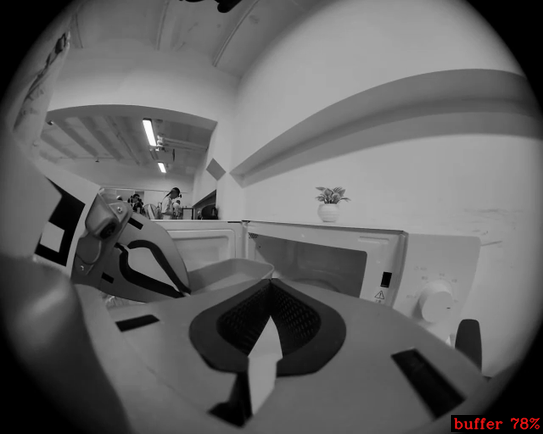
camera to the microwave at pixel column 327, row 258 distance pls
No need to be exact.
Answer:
Approximately 446 mm.
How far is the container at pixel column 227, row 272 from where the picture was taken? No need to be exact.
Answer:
Approximately 240 mm.
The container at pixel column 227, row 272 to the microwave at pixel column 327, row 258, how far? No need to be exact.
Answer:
Approximately 369 mm.
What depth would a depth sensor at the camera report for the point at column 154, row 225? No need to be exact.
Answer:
Approximately 112 mm.
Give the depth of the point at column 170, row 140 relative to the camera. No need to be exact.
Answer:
Approximately 2552 mm.
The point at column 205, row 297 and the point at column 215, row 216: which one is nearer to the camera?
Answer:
The point at column 205, row 297.
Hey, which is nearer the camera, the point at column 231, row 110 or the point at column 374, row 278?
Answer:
The point at column 374, row 278.
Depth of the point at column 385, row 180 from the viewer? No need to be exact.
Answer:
Approximately 390 mm.
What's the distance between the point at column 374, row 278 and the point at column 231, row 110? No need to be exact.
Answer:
Approximately 2012 mm.
